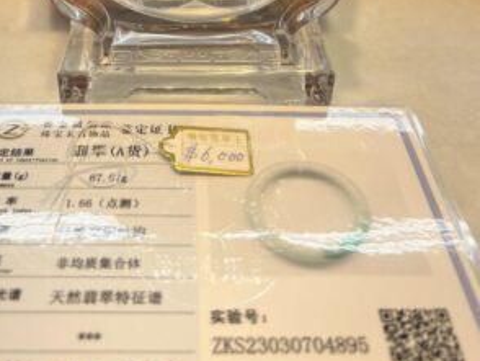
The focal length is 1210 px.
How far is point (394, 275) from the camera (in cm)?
26.7
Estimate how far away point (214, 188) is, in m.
0.29
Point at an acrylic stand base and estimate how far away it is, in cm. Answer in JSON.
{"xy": [195, 67], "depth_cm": 32.2}
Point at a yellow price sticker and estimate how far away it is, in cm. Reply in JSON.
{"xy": [208, 151], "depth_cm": 29.6}
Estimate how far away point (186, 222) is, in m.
0.28
